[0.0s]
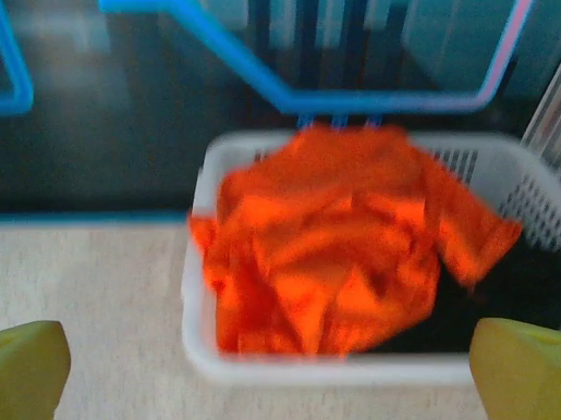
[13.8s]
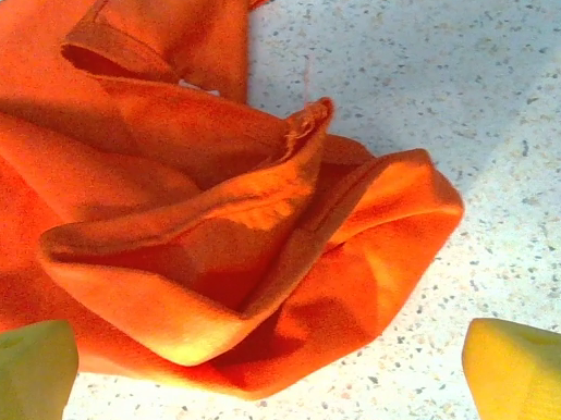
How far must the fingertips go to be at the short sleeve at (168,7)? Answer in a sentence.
The short sleeve at (168,7) sits 7.1 inches from the gripper's fingertips.
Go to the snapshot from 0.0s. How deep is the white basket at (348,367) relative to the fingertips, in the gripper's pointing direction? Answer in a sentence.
Depth-wise, along the approach, the white basket at (348,367) lies in front of the fingers by 5.0 inches.
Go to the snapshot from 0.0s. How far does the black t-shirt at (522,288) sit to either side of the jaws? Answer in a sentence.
The lateral move that lines the hand up with the black t-shirt at (522,288) is 8.9 inches to the right.
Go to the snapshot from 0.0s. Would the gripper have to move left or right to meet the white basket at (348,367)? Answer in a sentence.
Compared with the jaws, the white basket at (348,367) is off to the right.
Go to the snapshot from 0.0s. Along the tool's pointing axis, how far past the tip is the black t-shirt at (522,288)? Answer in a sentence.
Along where the gripper points, the separation between its tips and the black t-shirt at (522,288) is 8.8 inches.
